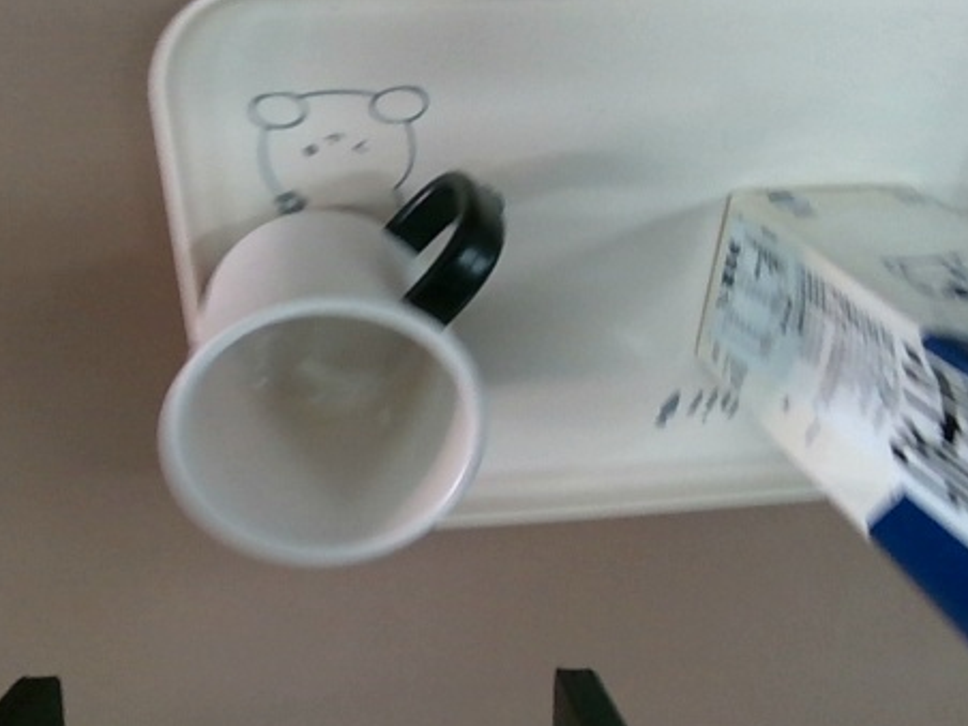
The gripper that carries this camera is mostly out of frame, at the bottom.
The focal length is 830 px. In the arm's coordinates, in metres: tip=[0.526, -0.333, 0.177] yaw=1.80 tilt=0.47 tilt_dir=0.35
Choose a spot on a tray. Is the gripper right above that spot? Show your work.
Tray: pixel (575, 67)
Spot straight below the gripper: (306, 296)
Gap right in the image ≈ 0.095 m
Gap up in the image ≈ 0.080 m
Image right, in the arm's axes = (cos(yaw), sin(yaw)) = (cos(1.80), sin(1.80)) = (-0.227, 0.974)
Image up, in the arm's axes = (-sin(yaw), cos(yaw)) = (-0.974, -0.227)
Move = gap right × image right + gap up × image up = 0.095 × (-0.227, 0.974) + 0.080 × (-0.974, -0.227) = (-0.099, 0.074) m
Target = tip + move = (0.526, -0.333) + (-0.099, 0.074) = (0.427, -0.259) m
Length of the move = √((-0.099)² + 0.074²) = 0.124 m
Lined up (within 0.02 m)? 0.124 ≥ 0.02, so no
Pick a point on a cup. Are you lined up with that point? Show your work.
Cup: pixel (320, 403)
Spot straight below the gripper: (306, 296)
Gap right in the image ≈ 0.002 m
Gap up in the image ≈ -0.043 m
Image right, in the arm's axes = (cos(yaw), sin(yaw)) = (cos(1.80), sin(1.80)) = (-0.227, 0.974)
Image up, in the arm's axes = (-sin(yaw), cos(yaw)) = (-0.974, -0.227)
Move = gap right × image right + gap up × image up = 0.002 × (-0.227, 0.974) + (-0.043) × (-0.974, -0.227) = (0.041, 0.012) m
Target = tip + move = (0.526, -0.333) + (0.041, 0.012) = (0.567, -0.321) m
Length of the move = √(0.041² + 0.012²) = 0.043 m
Lined up (within 0.02 m)? 0.043 ≥ 0.02, so no
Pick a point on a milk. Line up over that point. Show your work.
Milk: pixel (896, 444)
Spot straight below the gripper: (306, 296)
Gap right in the image ≈ 0.170 m
Gap up in the image ≈ -0.007 m
Image right, in the arm's axes = (cos(yaw), sin(yaw)) = (cos(1.80), sin(1.80)) = (-0.227, 0.974)
Image up, in the arm's axes = (-sin(yaw), cos(yaw)) = (-0.974, -0.227)
Move = gap right × image right + gap up × image up = 0.170 × (-0.227, 0.974) + (-0.007) × (-0.974, -0.227) = (-0.032, 0.167) m
Target = tip + move = (0.526, -0.333) + (-0.032, 0.167) = (0.494, -0.166) m
Length of the move = √((-0.032)² + 0.167²) = 0.170 m
Lined up already (within 0.02 m)? 0.170 ≥ 0.02, so no
